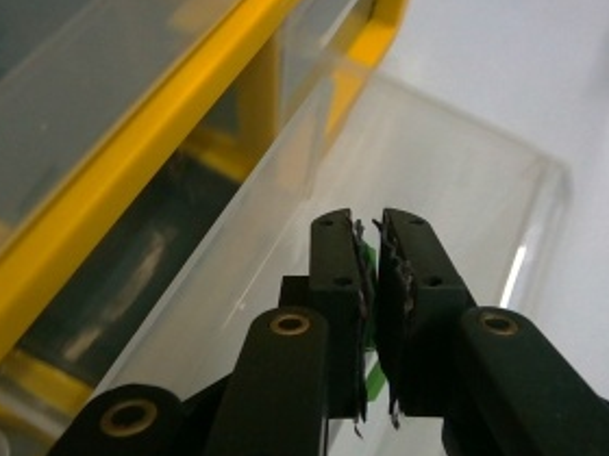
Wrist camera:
| depth order the spot at pixel (x=262, y=266) vs the spot at pixel (x=388, y=324) - farther | The spot at pixel (x=262, y=266) |
| range to the spot at pixel (x=494, y=446) | 6.2 centimetres |
| lens-to-spot at pixel (x=359, y=35) distance | 25.6 centimetres |
| the spot at pixel (x=555, y=153) depth beyond the spot at pixel (x=607, y=294) | 3.9 centimetres |
